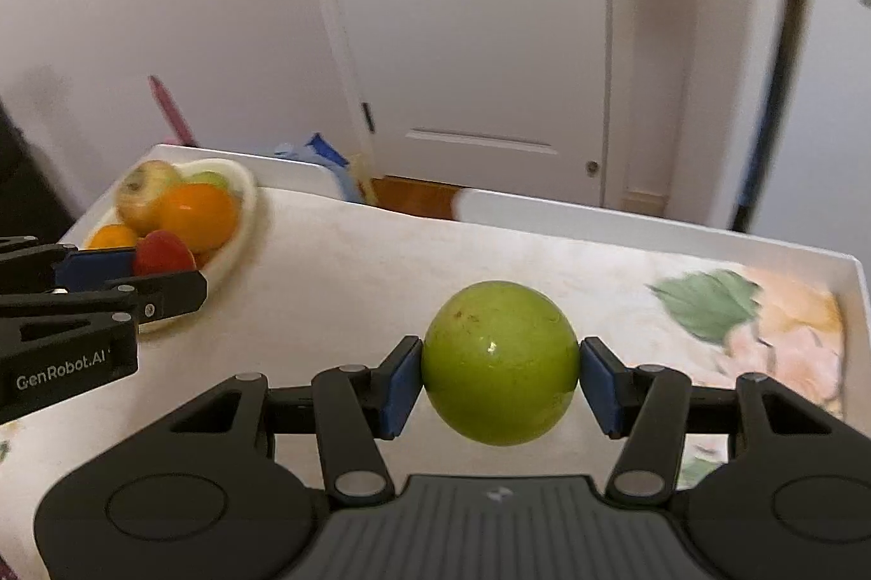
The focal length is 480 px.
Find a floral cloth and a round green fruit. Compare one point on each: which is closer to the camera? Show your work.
Floral cloth: pixel (791, 327), depth ≈ 24.0 cm
Round green fruit: pixel (502, 362), depth ≈ 11.7 cm
Depths: 11.7 < 24.0
Answer: round green fruit
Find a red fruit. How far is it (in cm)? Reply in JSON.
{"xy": [163, 254], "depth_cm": 16.7}
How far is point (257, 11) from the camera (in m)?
0.98
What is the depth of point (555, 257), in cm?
30.3
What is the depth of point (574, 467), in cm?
21.0
